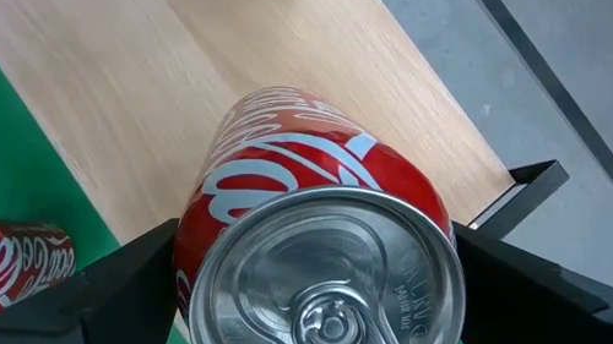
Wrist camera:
Query: I'd like the distance from the camera to the spot at [313, 29]. Answer in cm.
Result: 22.6 cm.
Query: Assess if the spot at [516, 202] is at a larger distance from the camera than the red cola can located at [319, 260]. (yes/no)
Result: Yes.
Query: Along the viewing direction, how far away is the spot at [155, 314] (cm)?
Result: 8.1 cm.
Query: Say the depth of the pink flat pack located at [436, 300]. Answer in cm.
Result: I don't see any pink flat pack in this image.
